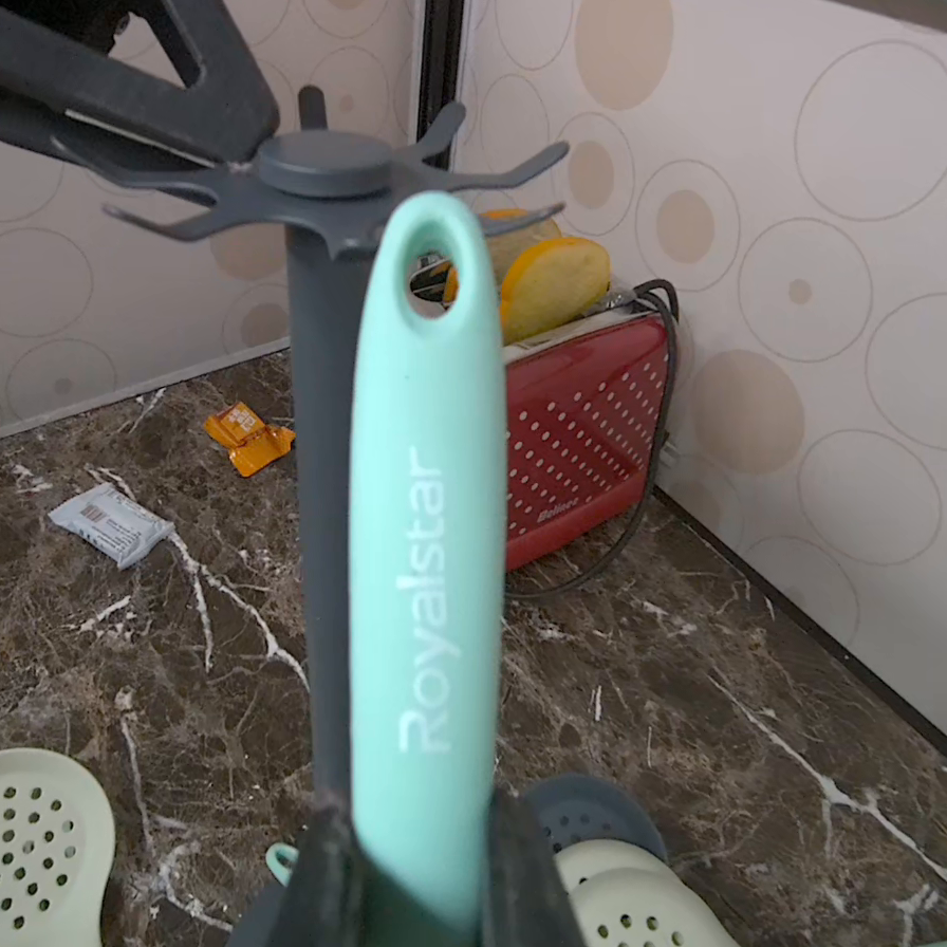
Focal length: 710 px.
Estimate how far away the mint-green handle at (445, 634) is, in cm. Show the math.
Physical size ≈ 1.9 cm
Opposite edges: (350, 634), (499, 634)
Apparent size = 499 - 350 = 149 px
Distance = focal length · physical size / apparent size = 710 · 1.9 / 149 = 9.1 cm
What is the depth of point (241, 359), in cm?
83.9
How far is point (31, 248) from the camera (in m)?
0.641
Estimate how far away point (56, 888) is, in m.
0.385
